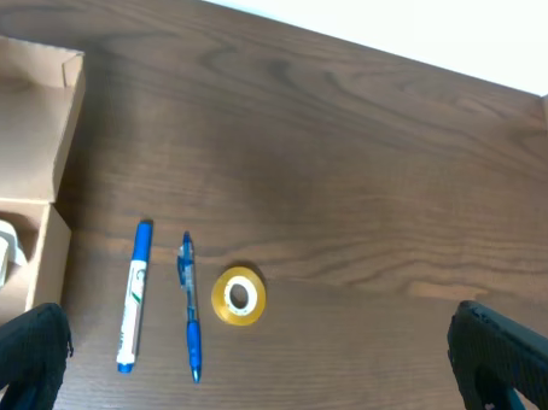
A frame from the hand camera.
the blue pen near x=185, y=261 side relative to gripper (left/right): left
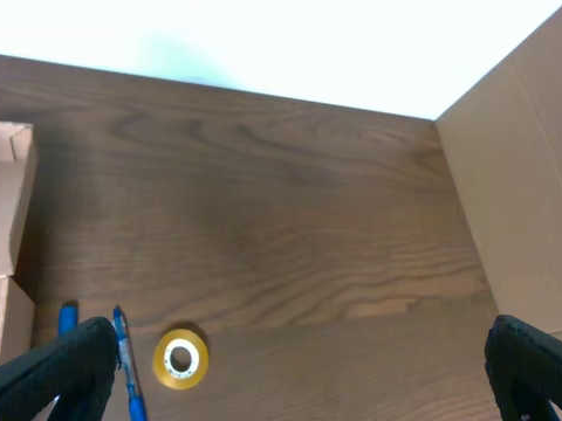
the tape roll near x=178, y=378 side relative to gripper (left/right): left
